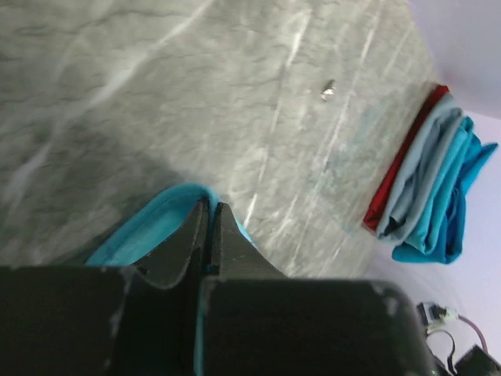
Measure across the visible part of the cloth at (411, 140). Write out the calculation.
True size ≈ 23.7 cm
Edges: (367, 226), (441, 85)
Size in pixels = √((441 − 367)² + (226 − 85)²) = 159 px
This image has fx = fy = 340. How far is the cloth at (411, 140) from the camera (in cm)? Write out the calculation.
Depth = focal length × true size ÷ size in pixels = 340 × 23.7 ÷ 159 = 50.7 cm
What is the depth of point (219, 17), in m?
0.134
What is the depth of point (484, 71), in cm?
40.7
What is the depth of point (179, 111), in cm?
13.8
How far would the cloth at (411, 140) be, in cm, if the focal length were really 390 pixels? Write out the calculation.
Depth = focal length × true size ÷ size in pixels = 390 × 23.7 ÷ 159 = 58.1 cm
